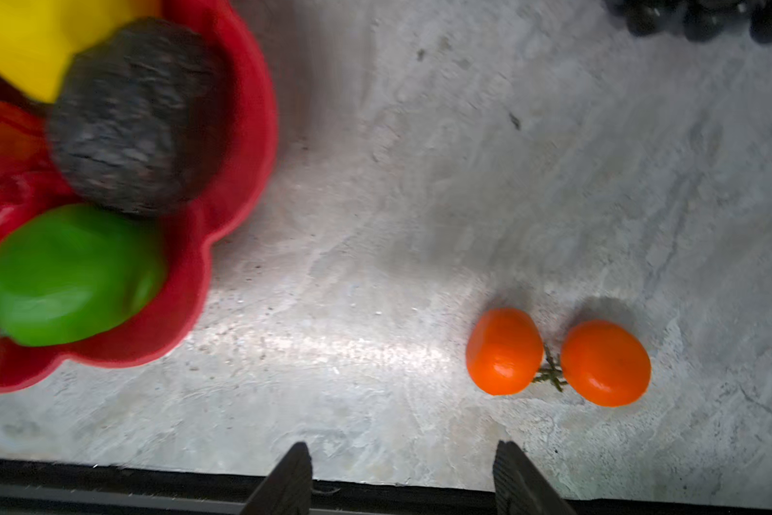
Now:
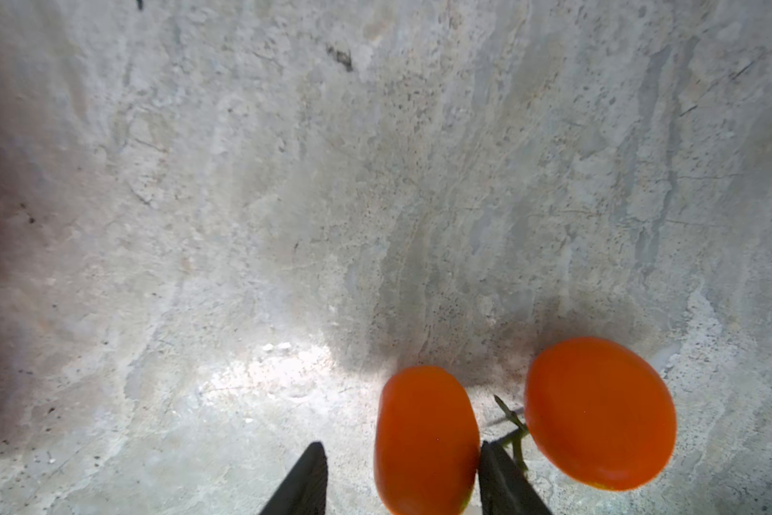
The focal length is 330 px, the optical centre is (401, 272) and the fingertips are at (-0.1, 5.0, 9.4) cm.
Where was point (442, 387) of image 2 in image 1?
[523, 321]
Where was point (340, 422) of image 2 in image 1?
[435, 335]
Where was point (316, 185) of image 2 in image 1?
[475, 183]
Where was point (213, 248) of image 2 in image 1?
[403, 200]
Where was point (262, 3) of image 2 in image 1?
[484, 80]
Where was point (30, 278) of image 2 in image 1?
[286, 181]
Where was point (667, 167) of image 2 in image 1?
[673, 239]
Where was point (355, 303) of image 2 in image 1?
[472, 260]
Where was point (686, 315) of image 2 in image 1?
[664, 333]
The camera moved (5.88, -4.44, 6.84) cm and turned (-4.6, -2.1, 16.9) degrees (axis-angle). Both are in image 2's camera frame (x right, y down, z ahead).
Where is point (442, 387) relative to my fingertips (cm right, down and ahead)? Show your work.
Match in image 1: (523, 321)
Lens distortion: small
With the camera's turn undone = (523, 321) rotated by (4.6, 2.1, -16.9) degrees = (541, 255)
Parallax in y = 255 - 387 = -132 px
Pixels from centre = 255 - 272 = -17 px
Depth = (focal length × move down - pixels from centre × move ahead) / parallax = (330 × (-4.44) - (-17) × 6.84) / (-132) = (-1465.2 - (-116.28)) / (-132) = -1348.92 / (-132) = 10.2 cm
Right of the camera ≈ 1.3 cm
Down from the camera ≈ 3.3 cm
Offset = (right, down, depth) - fingertips = (1.3, 3.3, 10.2) - (-0.1, 5.0, 9.4) = (1.4, -1.7, 0.8) cm
Between the fingers? maybe
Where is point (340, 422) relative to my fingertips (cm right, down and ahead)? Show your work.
Match in image 1: (435, 335)
Lens distortion: small
With the camera's turn undone = (435, 335) rotated by (4.6, 2.1, -16.9) degrees = (460, 294)
Parallax in y = 294 - 422 = -128 px
Pixels from centre = 294 - 272 = 22 px
Depth = (focal length × move down - pixels from centre × move ahead) / parallax = (330 × (-4.44) - 22 × 6.84) / (-128) = (-1465.2 - 150.48) / (-128) = -1615.68 / (-128) = 12.6 cm
Right of the camera ≈ -2.4 cm
Down from the camera ≈ 5.4 cm
Offset = (right, down, depth) - fingertips = (-2.4, 5.4, 12.6) - (-0.1, 5.0, 9.4) = (-2.3, 0.4, 3.2) cm
Between the fingers? no
